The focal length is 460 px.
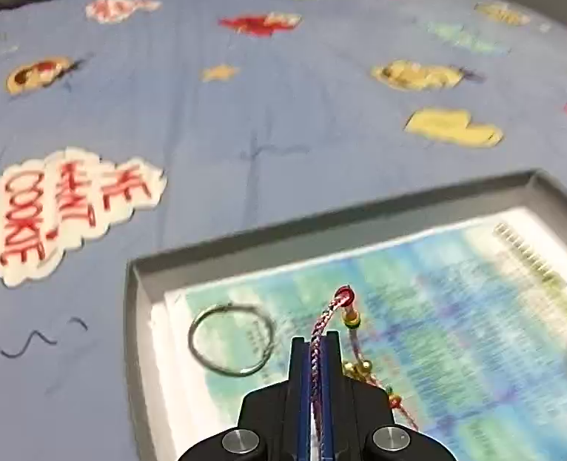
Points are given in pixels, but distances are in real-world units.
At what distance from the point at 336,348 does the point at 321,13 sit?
742 mm

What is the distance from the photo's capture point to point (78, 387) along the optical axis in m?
0.212

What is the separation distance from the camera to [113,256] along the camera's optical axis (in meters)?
0.284

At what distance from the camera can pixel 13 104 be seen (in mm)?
455

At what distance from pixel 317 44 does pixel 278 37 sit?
0.197ft

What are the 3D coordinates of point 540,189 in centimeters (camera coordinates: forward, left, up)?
(30.3, -19.3, 3.2)

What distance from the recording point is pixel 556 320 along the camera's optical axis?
243 millimetres

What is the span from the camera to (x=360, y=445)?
0.081 metres

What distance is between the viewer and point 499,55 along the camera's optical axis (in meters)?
0.630

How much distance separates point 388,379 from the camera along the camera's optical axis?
22.2 centimetres

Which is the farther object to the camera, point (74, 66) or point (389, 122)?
point (74, 66)

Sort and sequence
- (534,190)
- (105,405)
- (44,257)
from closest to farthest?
1. (105,405)
2. (44,257)
3. (534,190)

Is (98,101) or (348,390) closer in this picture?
(348,390)

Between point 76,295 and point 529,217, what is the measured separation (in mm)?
325

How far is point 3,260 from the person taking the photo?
275mm

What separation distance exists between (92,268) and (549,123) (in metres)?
0.491

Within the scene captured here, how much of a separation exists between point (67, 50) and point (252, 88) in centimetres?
32.0

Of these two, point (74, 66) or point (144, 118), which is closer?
point (144, 118)

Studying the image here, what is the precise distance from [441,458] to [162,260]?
0.668 feet

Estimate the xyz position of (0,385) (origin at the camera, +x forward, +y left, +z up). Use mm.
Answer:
(207, 159, -84)

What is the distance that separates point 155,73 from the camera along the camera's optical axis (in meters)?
0.514

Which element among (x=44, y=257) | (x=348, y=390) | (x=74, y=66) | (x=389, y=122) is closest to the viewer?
(x=348, y=390)

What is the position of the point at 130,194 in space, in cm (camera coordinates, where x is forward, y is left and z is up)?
(33.5, 11.7, 2.8)
